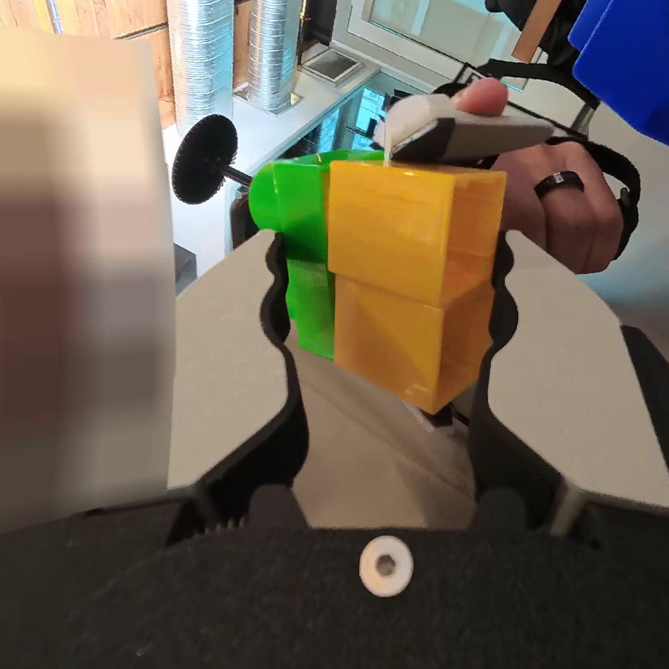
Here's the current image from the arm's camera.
The camera sees the surface at (571, 64) at a depth of 49 in.
The camera sees the surface at (636, 22) at a depth of 7 in.
The camera sees the surface at (290, 557) at a depth of 2 in.
The camera sees the surface at (546, 437) at a depth of 3 in.
The camera sees the surface at (520, 85) at a depth of 168 in.
